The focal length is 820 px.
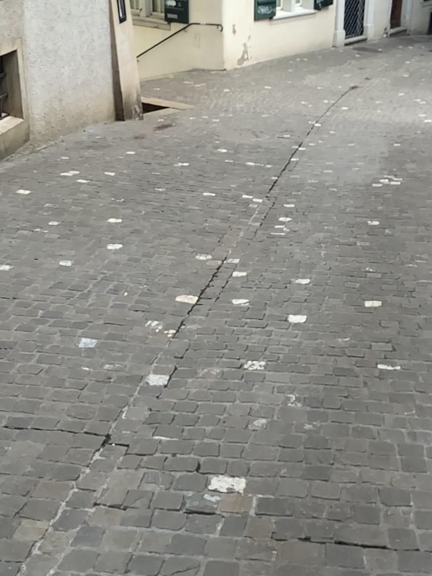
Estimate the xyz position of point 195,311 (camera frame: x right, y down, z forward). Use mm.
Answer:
(-107, 124, 4308)

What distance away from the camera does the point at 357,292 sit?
15.2 ft

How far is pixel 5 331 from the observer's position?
3.98m

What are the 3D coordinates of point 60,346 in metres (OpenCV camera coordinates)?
(-0.71, 0.27, 3.84)

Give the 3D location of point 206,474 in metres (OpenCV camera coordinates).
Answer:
(-0.03, 0.63, 2.85)

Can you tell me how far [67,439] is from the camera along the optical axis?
3078 mm

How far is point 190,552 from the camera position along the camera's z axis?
2.46 m

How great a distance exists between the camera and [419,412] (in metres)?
3.28

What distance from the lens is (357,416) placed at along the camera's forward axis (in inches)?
128

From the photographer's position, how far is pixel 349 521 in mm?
2587

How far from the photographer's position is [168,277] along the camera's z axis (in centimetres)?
476

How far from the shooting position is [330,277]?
4.85 metres
